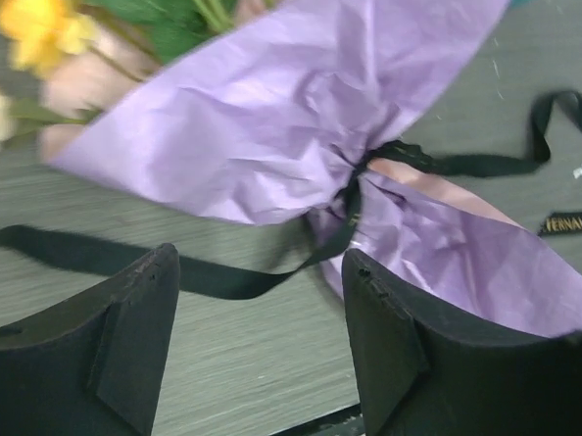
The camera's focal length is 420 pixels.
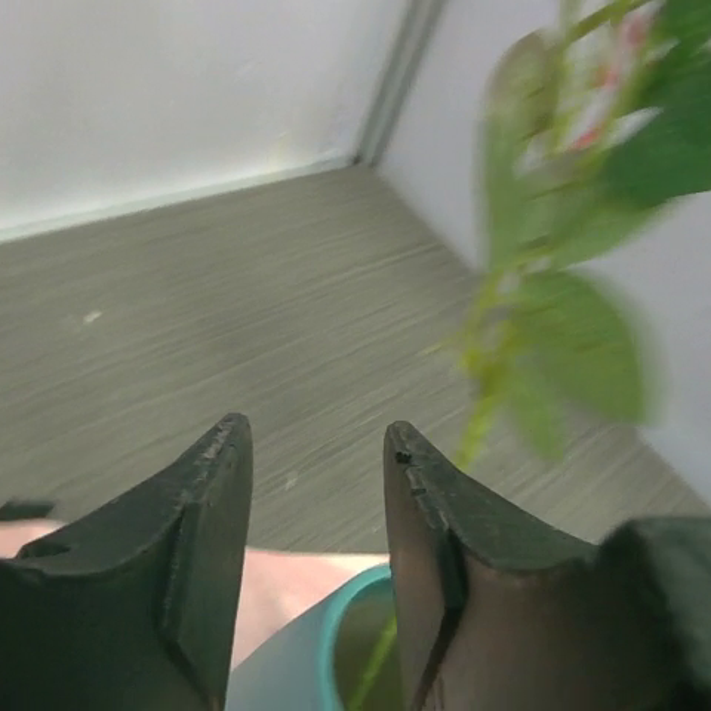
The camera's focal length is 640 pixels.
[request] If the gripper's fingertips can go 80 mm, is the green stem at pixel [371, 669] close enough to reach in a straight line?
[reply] no
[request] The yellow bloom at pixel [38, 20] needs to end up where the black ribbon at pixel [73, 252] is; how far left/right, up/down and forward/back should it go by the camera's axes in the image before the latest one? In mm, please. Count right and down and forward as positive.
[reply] [5, 142, 37]
